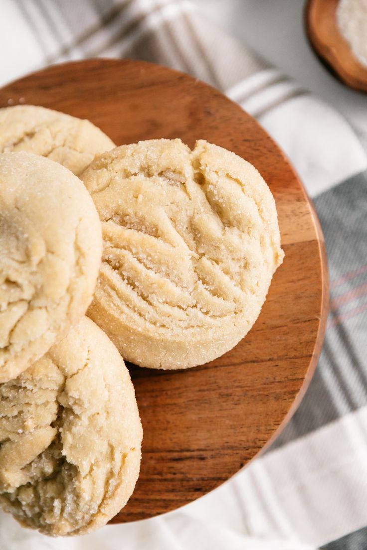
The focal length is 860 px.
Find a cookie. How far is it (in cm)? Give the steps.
Location: (180, 249)
Edges: (180, 141), (181, 366)
Apparent size = sqrt((181 - 180)^2 + (366 - 141)^2) = 225 px
Physical size: about 7.8 cm
Distance = focal length * physical size / apparent size = 860 * 7.8 / 225 = 29.8 cm
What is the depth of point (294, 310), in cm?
32.5
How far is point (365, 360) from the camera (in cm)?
38.7
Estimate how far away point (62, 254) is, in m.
0.26
